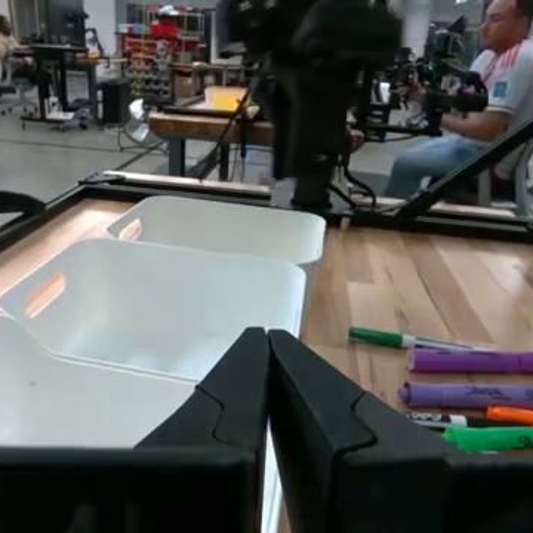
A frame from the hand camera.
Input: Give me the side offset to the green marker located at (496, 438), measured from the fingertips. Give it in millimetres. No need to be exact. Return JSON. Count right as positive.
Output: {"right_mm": 164}
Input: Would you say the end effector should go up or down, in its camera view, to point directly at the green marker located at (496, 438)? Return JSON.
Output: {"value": "down"}
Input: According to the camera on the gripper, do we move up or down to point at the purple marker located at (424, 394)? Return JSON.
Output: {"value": "down"}
